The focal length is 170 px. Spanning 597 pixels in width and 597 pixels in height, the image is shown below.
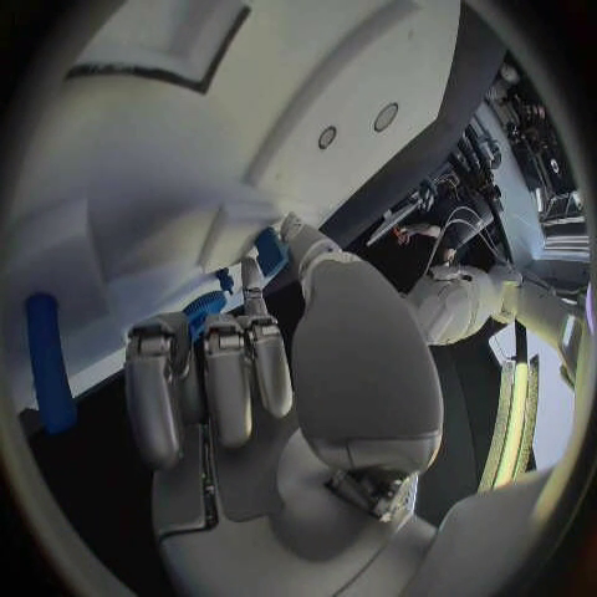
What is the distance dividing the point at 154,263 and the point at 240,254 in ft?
0.23

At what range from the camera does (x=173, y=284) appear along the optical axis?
0.360 feet

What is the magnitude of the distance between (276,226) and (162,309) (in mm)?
119

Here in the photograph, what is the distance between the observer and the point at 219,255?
0.12 meters

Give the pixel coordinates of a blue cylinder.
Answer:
(50, 360)

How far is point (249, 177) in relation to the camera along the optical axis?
7.8 cm

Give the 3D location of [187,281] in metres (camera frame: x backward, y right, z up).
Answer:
(-0.122, -0.087, 0.011)

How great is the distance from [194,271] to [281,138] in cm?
10.0

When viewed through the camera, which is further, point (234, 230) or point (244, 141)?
point (234, 230)

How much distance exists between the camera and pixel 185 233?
8.1 cm

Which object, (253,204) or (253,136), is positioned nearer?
(253,136)

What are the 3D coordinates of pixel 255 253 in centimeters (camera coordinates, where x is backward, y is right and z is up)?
(-15.2, -3.5, 3.4)

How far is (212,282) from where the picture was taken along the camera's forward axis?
159mm

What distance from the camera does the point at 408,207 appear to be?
106.0cm

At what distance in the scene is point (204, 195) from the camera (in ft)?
0.23

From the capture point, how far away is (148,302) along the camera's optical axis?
101 millimetres

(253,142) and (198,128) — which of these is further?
(253,142)
